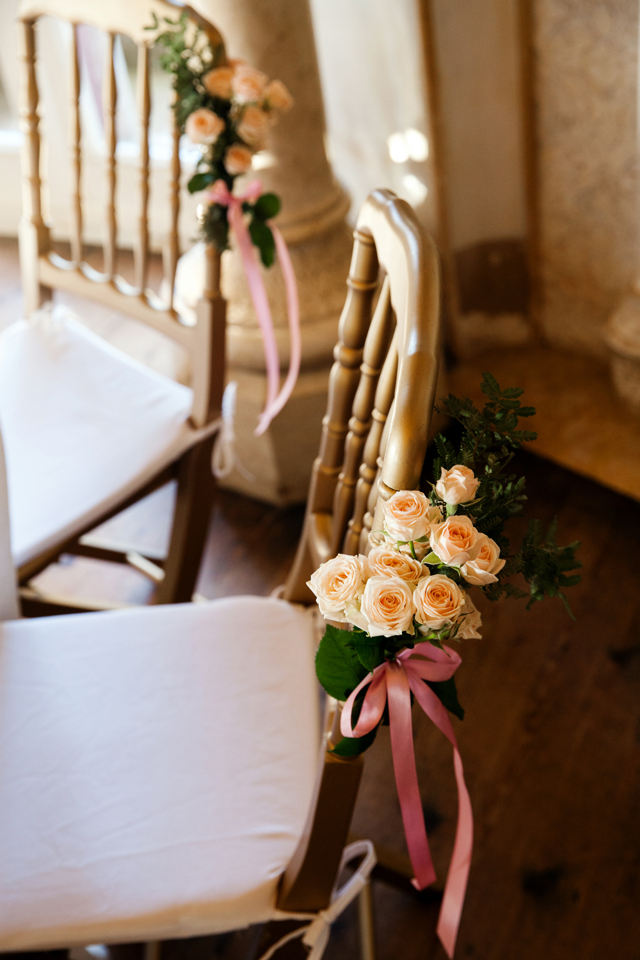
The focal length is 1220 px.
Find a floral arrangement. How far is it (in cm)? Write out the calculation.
Location: (438, 558)
Endpoints: (332, 748), (534, 408)
Size in the image = √((534 − 332)² + (748 − 408)²) = 395 px
Real size ≈ 24.4 cm
Depth = focal length × real size ÷ size in the image = 1220 × 24.4 ÷ 395 = 75.4 cm
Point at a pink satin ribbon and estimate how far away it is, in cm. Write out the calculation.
Location: (261, 299)
Endpoints: (244, 191), (284, 404)
Size in the image = √((284 − 244)² + (404 − 191)²) = 217 px
Real size ≈ 21.7 cm
Depth = focal length × real size ÷ size in the image = 1220 × 21.7 ÷ 217 = 122.0 cm
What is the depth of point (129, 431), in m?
1.24
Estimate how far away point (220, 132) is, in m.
1.16
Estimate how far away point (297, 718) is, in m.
0.99
